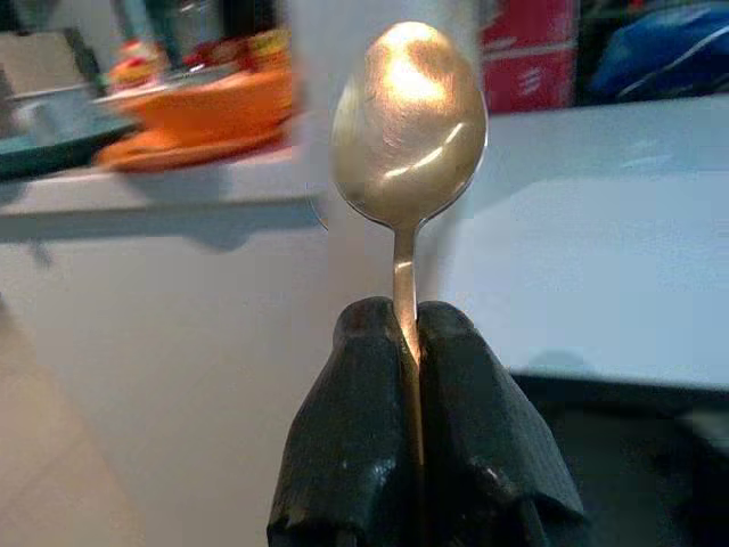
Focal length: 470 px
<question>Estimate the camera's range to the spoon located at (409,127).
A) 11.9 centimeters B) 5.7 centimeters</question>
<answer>A</answer>
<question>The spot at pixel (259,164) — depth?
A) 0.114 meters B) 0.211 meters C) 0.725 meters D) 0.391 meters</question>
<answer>D</answer>
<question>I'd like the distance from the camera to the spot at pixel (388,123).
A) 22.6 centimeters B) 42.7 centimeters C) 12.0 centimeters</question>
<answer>C</answer>
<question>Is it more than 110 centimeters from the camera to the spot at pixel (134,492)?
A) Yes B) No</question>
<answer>B</answer>
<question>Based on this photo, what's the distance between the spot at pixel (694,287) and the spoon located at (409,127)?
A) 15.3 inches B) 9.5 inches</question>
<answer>B</answer>
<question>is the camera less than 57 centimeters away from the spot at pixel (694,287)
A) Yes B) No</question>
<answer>A</answer>
